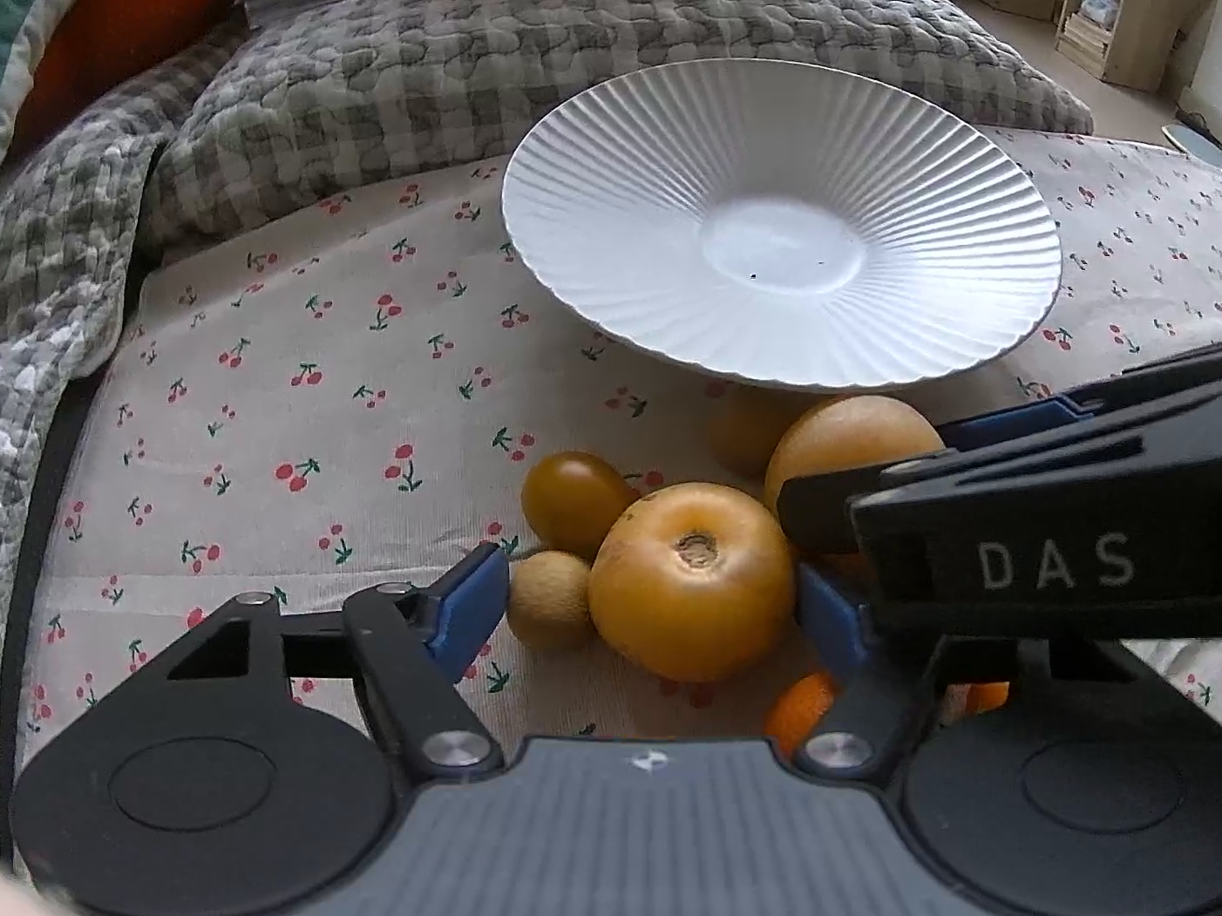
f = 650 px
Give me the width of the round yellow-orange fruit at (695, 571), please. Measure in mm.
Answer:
The physical width of the round yellow-orange fruit at (695, 571) comes out to 47mm.
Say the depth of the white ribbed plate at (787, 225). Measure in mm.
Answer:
Looking through the camera, the white ribbed plate at (787, 225) is about 261mm away.
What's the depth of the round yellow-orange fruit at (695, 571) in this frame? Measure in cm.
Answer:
Looking through the camera, the round yellow-orange fruit at (695, 571) is about 14.0cm away.
